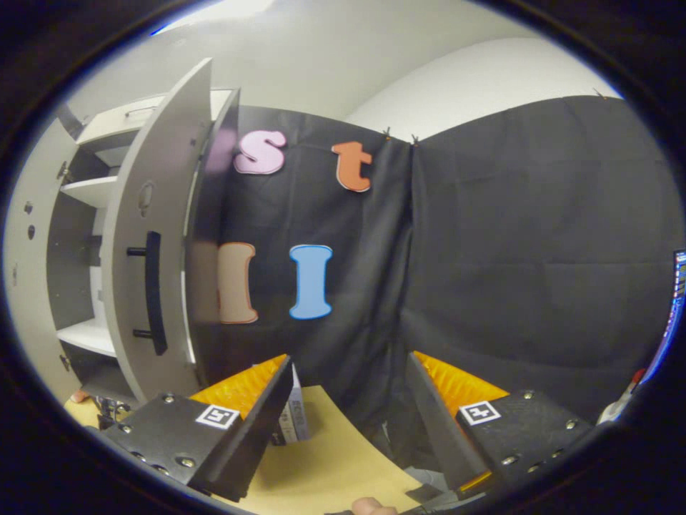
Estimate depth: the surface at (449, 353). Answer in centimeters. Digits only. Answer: 73
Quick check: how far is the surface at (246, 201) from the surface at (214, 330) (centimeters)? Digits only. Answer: 51
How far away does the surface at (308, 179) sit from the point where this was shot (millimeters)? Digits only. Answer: 855
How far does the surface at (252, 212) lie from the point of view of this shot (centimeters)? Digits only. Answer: 76
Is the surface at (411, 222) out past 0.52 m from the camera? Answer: Yep.
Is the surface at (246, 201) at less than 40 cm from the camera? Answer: Nope.
